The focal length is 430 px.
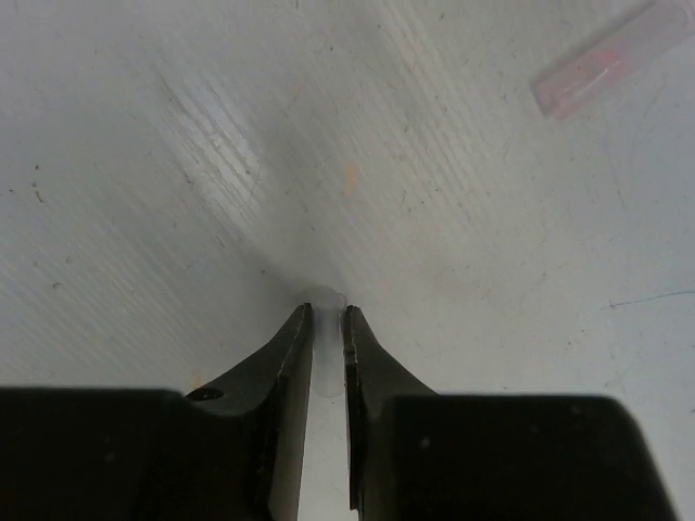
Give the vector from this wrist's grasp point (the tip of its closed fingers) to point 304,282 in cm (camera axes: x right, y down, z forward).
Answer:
(-0.9, -1.1, 0.1)

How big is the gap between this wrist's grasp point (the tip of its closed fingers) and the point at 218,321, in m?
0.04

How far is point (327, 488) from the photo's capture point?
0.20 m

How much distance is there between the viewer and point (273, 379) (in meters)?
0.08

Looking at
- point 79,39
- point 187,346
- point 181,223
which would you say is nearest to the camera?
point 79,39

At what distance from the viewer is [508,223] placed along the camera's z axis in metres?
0.14

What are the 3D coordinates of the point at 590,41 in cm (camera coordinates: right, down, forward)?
(6.9, -6.5, 12.0)

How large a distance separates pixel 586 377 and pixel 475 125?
11.9cm

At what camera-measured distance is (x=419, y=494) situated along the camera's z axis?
1.17 inches

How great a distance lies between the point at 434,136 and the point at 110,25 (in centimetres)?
9.5

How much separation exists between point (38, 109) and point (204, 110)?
0.05 metres

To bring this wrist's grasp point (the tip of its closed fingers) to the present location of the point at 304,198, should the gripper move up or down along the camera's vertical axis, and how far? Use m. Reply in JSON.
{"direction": "up", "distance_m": 0.039}

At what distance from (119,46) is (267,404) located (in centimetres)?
10.7

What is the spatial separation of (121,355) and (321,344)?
0.08 metres

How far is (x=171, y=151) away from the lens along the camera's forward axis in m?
0.13

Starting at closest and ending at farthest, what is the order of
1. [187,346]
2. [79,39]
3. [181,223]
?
[79,39] < [181,223] < [187,346]

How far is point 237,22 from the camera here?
4.49 inches

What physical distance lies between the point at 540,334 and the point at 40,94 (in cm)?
18.5

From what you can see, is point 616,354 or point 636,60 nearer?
point 636,60

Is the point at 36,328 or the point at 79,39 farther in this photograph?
the point at 36,328

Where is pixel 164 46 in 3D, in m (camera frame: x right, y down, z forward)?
(-0.050, -0.061, 0.116)

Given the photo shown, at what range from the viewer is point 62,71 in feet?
0.38

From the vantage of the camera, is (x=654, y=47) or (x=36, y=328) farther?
(x=36, y=328)

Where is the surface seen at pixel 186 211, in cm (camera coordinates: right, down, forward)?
(-5.2, -1.8, 13.7)

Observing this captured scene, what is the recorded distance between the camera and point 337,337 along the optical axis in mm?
158

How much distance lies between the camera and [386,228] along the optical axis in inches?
5.62

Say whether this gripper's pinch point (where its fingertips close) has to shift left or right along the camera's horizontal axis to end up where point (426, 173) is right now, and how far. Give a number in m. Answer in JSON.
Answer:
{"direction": "right", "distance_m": 0.031}
